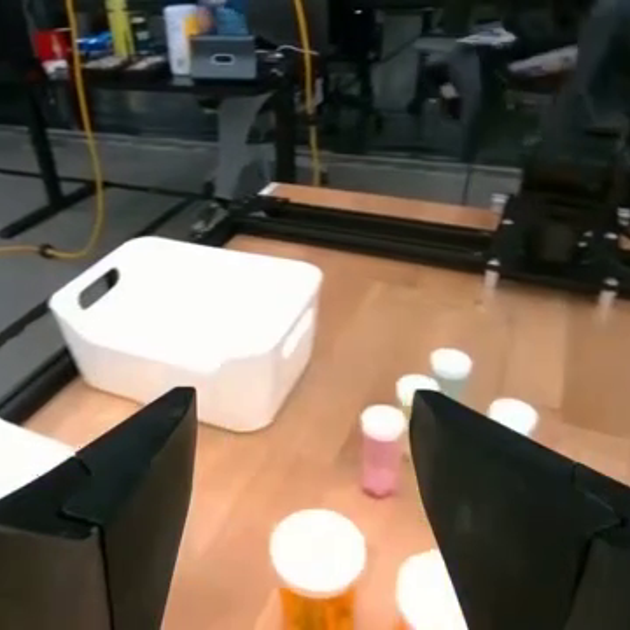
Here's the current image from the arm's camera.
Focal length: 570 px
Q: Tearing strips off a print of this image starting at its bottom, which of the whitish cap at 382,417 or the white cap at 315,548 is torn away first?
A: the white cap
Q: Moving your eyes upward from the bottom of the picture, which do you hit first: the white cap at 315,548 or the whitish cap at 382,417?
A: the white cap
